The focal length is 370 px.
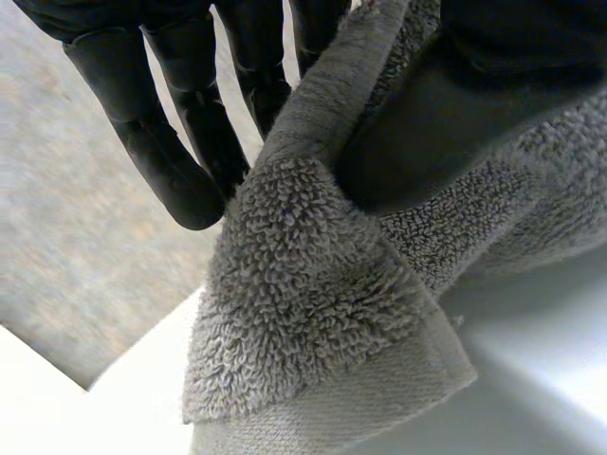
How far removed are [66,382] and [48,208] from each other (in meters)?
0.29

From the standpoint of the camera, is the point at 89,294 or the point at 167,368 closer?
the point at 167,368

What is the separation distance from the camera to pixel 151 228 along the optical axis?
0.64 metres

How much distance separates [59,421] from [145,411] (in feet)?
0.73

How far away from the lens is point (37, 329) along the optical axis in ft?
2.01

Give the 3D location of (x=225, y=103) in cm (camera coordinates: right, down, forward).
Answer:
(-13.7, -22.0, 64.3)

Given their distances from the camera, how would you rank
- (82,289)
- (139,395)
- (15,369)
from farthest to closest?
(82,289), (15,369), (139,395)

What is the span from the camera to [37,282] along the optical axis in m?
0.60

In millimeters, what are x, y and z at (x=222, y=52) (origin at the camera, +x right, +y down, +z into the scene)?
(-139, -302, 628)

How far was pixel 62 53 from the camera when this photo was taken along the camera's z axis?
564mm

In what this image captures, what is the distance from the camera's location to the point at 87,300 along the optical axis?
2.052 feet

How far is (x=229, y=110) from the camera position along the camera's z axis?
2.120 ft

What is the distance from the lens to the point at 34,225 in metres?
0.59

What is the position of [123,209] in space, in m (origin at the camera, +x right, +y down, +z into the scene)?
(-0.302, -0.036, 0.620)

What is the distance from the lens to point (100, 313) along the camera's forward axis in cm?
63.4

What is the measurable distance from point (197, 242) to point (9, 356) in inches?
12.72

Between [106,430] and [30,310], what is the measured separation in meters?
0.28

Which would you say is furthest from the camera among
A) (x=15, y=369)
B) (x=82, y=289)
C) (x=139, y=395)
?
(x=82, y=289)

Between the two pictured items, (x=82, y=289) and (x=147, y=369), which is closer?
(x=147, y=369)

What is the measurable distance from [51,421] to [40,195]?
33.7cm

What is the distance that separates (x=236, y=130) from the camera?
0.65 m

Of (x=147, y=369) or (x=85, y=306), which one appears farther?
(x=85, y=306)

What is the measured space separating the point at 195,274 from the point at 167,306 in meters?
0.08
